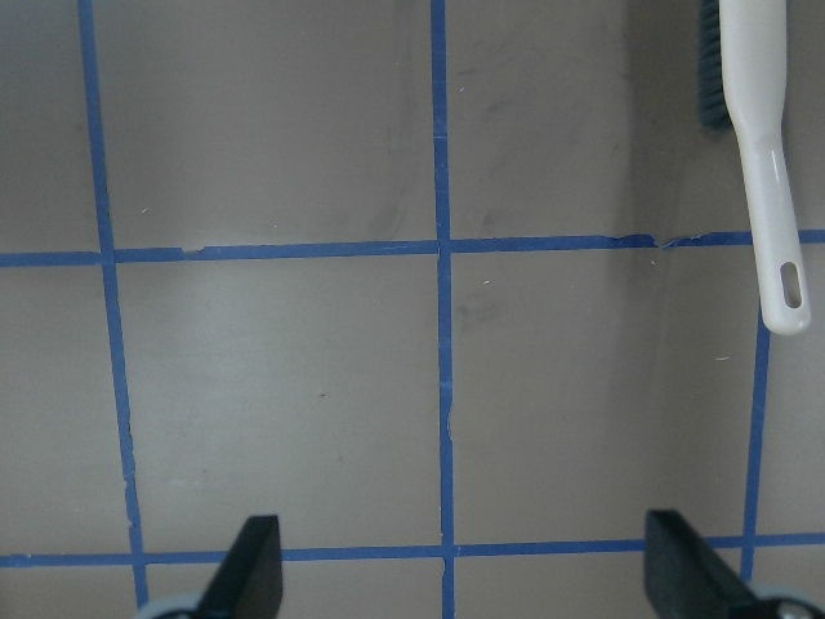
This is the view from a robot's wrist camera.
Q: What horizontal-and-vertical displacement aligns the gripper with the handle at (780, 270)? (Unit: centimetres)
A: right 20.8 / up 6.3
Q: Tell me how much farther the gripper must advance to line up with the handle at (780, 270). (Unit: centimetres)
A: 20.6
